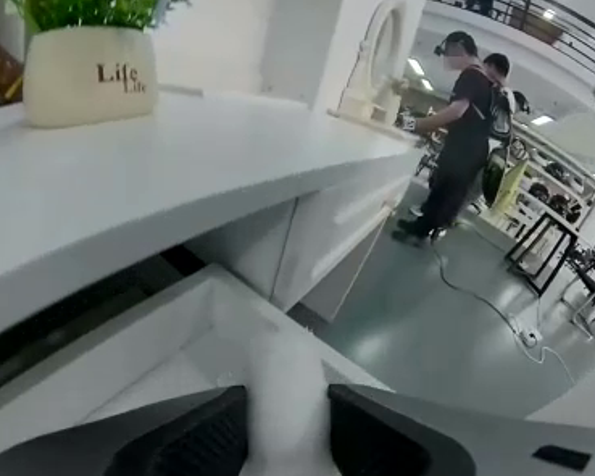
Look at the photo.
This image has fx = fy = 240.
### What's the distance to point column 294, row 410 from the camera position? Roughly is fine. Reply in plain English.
It's roughly 9 centimeters from the lens.

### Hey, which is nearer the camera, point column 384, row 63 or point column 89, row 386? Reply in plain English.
The closer one is point column 89, row 386.

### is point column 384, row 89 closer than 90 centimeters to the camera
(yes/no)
No.

